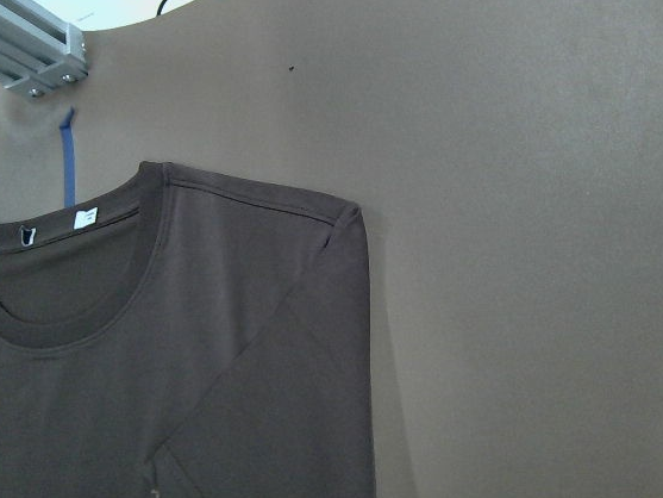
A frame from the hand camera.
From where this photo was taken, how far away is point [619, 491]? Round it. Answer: 24 centimeters
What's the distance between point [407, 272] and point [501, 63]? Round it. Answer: 12 centimeters
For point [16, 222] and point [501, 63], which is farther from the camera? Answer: Point [16, 222]
